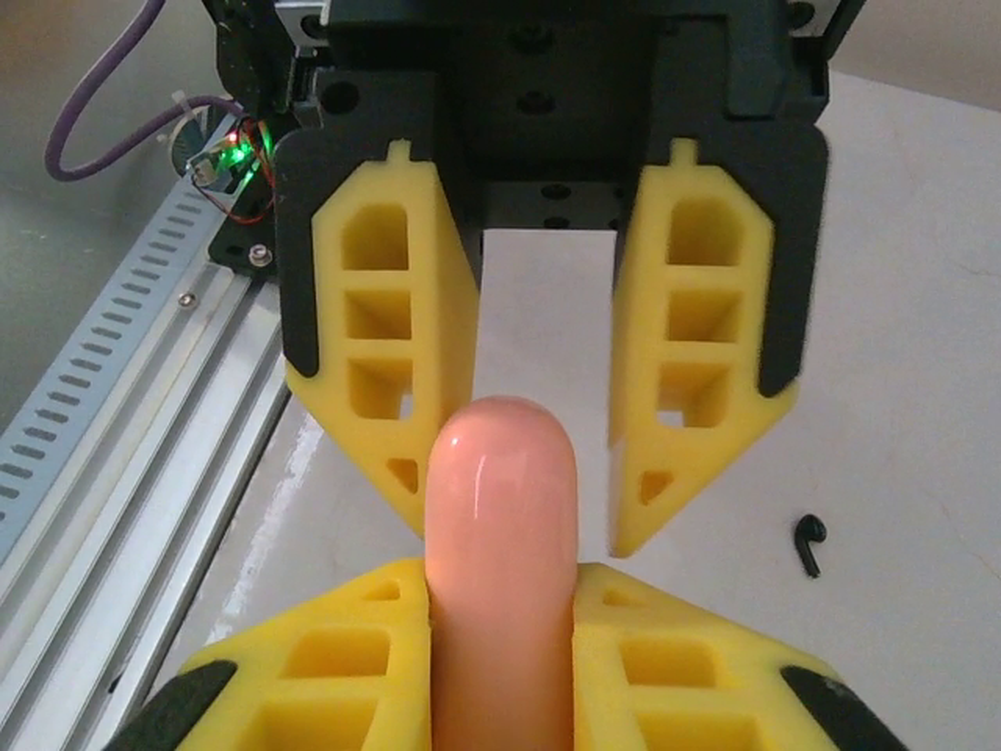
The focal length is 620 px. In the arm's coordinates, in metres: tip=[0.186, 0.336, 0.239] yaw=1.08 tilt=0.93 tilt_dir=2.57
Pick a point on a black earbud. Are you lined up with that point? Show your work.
Black earbud: pixel (806, 543)
Spot straight below the gripper: (506, 596)
Gap right in the image ≈ 0.186 m
Gap up in the image ≈ 0.054 m
Image right, in the arm's axes = (cos(yaw), sin(yaw)) = (cos(1.08), sin(1.08)) = (0.471, 0.882)
Image up, in the arm's axes = (-sin(yaw), cos(yaw)) = (-0.882, 0.471)
Move = gap right × image right + gap up × image up = 0.186 × (0.471, 0.882) + 0.054 × (-0.882, 0.471) = (0.040, 0.189) m
Goal = tip + move = (0.186, 0.336) + (0.040, 0.189) = (0.226, 0.525) m
Length of the move = √(0.040² + 0.189²) = 0.193 m
Lined up (within 0.02 m)? 0.193 ≥ 0.02, so no
